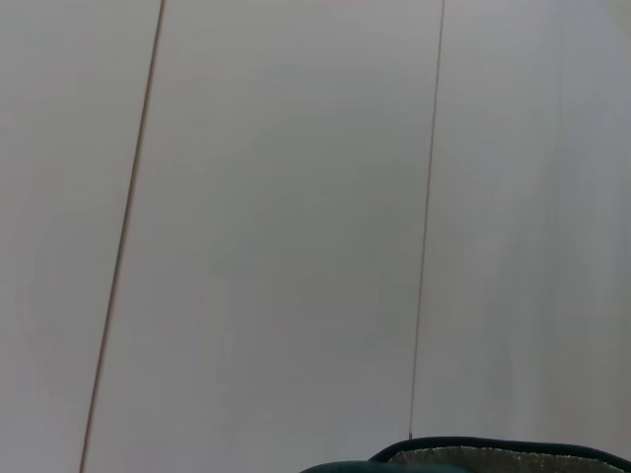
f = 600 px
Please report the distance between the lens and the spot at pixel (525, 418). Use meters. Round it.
It's roughly 0.86 m from the lens.

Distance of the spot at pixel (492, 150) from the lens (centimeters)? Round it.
Depth: 84 cm.

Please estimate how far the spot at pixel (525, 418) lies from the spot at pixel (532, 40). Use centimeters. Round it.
About 57 cm apart.

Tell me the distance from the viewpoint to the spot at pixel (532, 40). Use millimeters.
I'd estimate 946 mm.

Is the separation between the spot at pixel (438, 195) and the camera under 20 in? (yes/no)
No.

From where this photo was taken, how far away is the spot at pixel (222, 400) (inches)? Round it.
About 19 in.

